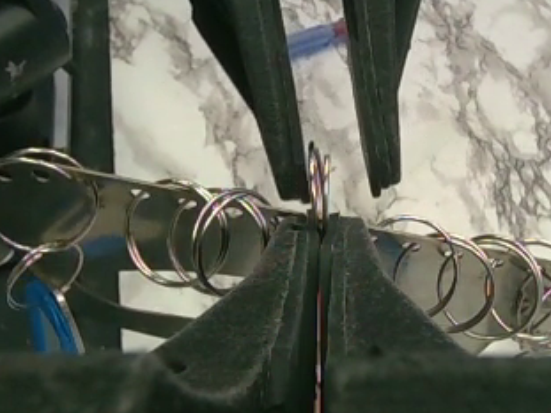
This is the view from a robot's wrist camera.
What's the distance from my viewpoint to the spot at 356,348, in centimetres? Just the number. 7.9
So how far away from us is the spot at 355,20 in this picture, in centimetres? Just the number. 15.2
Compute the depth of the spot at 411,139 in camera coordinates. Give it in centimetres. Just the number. 59.3
